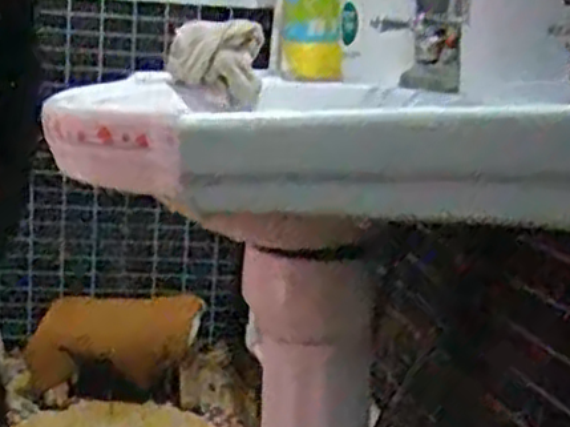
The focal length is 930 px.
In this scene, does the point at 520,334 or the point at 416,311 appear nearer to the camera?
the point at 520,334

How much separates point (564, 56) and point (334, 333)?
0.442m

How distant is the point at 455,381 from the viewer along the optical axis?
2.921 ft

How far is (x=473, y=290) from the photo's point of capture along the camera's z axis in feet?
2.798

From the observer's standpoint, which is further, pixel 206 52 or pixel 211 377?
pixel 211 377

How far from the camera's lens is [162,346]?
2.058 meters

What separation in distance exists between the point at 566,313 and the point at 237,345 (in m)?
1.307

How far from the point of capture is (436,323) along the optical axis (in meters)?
0.900

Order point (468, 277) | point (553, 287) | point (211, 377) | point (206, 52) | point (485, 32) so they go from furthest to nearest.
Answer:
point (211, 377) → point (206, 52) → point (468, 277) → point (553, 287) → point (485, 32)

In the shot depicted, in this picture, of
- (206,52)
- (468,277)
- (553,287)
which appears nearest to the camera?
(553,287)

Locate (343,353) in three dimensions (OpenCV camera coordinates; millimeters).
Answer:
(62, 150, 997)

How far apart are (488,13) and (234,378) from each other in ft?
4.837

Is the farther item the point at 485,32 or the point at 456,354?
the point at 456,354

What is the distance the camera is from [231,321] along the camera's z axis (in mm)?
2038

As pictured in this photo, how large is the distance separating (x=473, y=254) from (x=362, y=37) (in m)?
0.291

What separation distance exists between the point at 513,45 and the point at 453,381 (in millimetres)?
369

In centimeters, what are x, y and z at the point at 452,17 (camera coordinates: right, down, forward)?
(15.2, -17.8, 86.9)

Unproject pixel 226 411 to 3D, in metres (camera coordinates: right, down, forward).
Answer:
(-0.124, 0.420, 1.942)

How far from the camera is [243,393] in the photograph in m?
1.985

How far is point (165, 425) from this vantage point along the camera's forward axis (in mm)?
1808

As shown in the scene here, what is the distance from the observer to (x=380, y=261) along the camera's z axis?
94.2cm

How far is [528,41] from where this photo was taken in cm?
64.3

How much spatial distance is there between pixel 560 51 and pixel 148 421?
1365 mm
